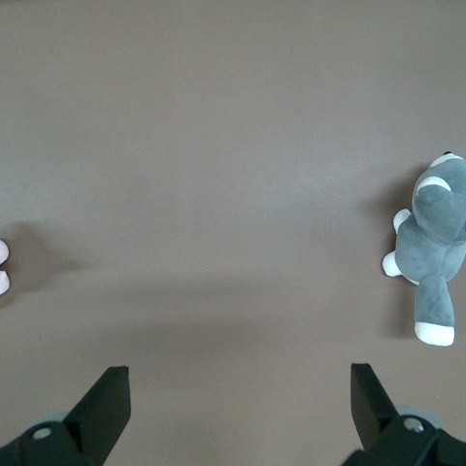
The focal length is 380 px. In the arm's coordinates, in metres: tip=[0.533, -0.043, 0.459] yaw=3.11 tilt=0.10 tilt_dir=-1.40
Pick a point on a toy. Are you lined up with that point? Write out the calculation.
Toy: at (460, 199)
Spot straight below the gripper: (262, 265)
Offset right in the image ≈ 0.257 m
Offset up in the image ≈ 0.095 m
Image right, in the arm's axes = (cos(yaw), sin(yaw)) = (cos(3.11), sin(3.11)) = (-1.000, 0.032)
Image up, in the arm's axes = (-sin(yaw), cos(yaw)) = (-0.032, -1.000)
Move = offset right × image right + offset up × image up = 0.257 × (-1.000, 0.032) + 0.095 × (-0.032, -1.000) = (-0.260, -0.087) m
Goal = tip + move = (0.533, -0.043) + (-0.260, -0.087) = (0.273, -0.130) m
Distance to move = √((-0.260)² + (-0.087)²) = 0.274 m
Lined up (within 0.02 m)? 0.274 ≥ 0.02, so no
